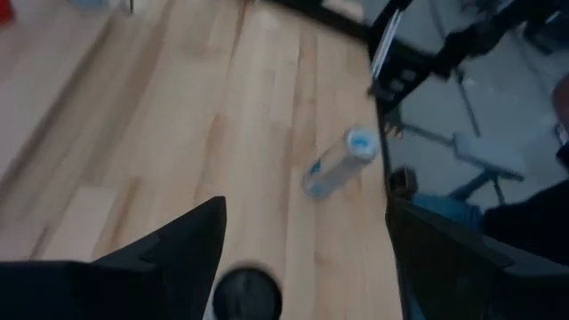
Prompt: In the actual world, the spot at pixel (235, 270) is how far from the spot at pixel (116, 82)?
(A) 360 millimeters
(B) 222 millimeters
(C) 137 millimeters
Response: A

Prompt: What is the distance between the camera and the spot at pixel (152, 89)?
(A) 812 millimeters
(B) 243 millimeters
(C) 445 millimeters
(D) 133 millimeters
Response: C

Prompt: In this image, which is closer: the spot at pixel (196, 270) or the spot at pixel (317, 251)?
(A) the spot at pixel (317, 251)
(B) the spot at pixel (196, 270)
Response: B

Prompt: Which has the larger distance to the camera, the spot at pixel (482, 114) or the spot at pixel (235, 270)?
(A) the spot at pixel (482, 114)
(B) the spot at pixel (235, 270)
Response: A

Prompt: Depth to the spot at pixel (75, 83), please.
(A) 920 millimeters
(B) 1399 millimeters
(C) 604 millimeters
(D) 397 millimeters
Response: D

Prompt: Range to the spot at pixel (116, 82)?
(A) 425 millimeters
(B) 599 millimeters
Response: A

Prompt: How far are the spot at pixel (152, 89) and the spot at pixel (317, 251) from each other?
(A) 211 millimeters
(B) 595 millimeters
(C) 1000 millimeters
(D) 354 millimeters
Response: D

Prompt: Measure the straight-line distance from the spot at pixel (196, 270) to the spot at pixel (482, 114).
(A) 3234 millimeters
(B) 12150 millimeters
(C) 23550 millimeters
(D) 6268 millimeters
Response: A

